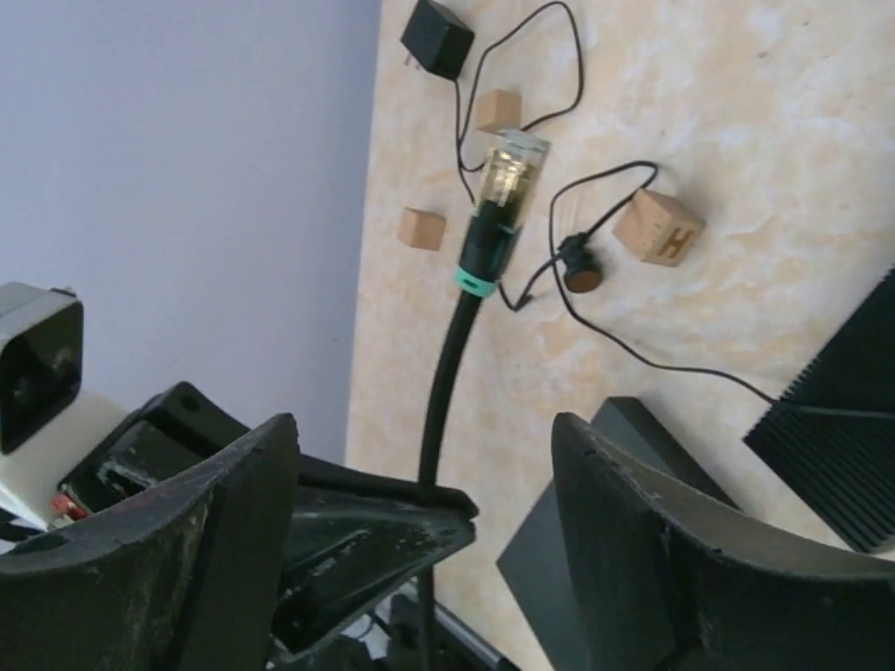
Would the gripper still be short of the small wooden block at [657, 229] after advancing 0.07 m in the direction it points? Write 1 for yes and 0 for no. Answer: 1
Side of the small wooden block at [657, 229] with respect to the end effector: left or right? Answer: right
